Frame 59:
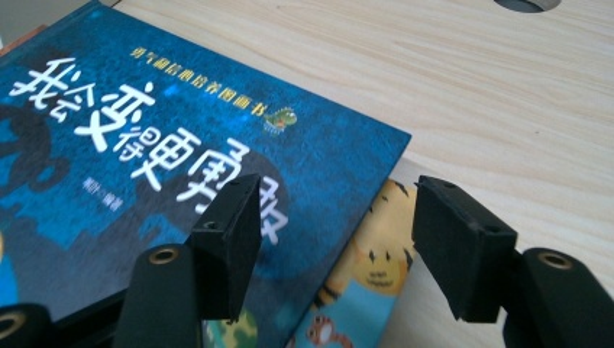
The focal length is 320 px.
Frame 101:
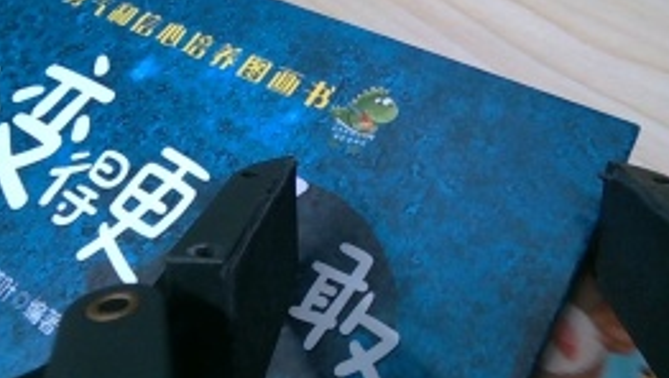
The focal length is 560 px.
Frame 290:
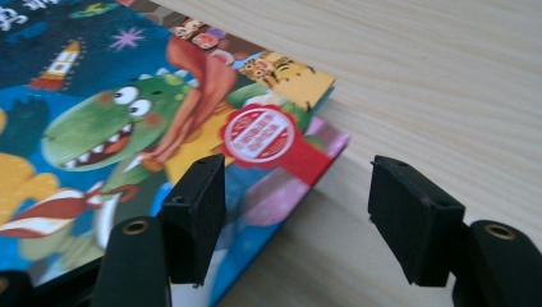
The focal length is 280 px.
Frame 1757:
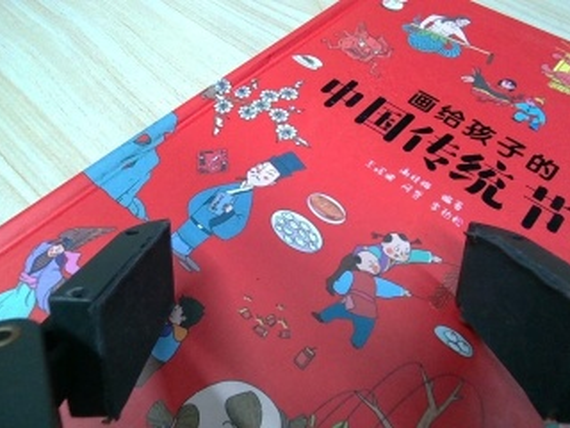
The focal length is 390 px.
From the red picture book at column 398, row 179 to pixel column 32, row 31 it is eighteen centimetres.
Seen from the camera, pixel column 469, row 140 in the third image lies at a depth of seventeen centimetres.
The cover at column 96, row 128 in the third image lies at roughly thirteen centimetres from the camera.
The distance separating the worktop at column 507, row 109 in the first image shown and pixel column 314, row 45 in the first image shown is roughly thirteen centimetres.
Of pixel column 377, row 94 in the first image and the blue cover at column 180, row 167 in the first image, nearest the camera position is the blue cover at column 180, row 167 in the first image.
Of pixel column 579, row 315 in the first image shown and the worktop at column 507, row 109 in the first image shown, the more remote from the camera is the worktop at column 507, row 109 in the first image shown.
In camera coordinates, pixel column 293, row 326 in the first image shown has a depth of ten centimetres.
